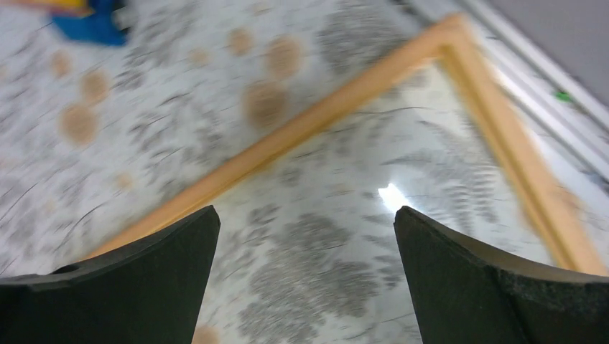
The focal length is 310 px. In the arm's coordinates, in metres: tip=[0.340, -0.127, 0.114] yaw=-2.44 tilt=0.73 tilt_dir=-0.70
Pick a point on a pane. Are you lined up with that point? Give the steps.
Pane: at (307, 286)
Spot straight below the gripper: (327, 177)
Gap right in the image: about -0.018 m
Gap up in the image: about -0.100 m
Image right, in the arm's axes = (cos(yaw), sin(yaw)) = (cos(-2.44), sin(-2.44)) = (-0.764, -0.645)
Image up, in the arm's axes = (-sin(yaw), cos(yaw)) = (0.645, -0.764)
Move = gap right * image right + gap up * image up = -0.018 * (-0.764, -0.645) + (-0.100) * (0.645, -0.764) = (-0.051, 0.088) m
New position = tip + move = (0.340, -0.127) + (-0.051, 0.088) = (0.289, -0.039) m
Distance to move = sqrt((-0.051)^2 + 0.088^2) = 0.102 m
Lined up (within 0.02 m)? 0.102 >= 0.02, so no
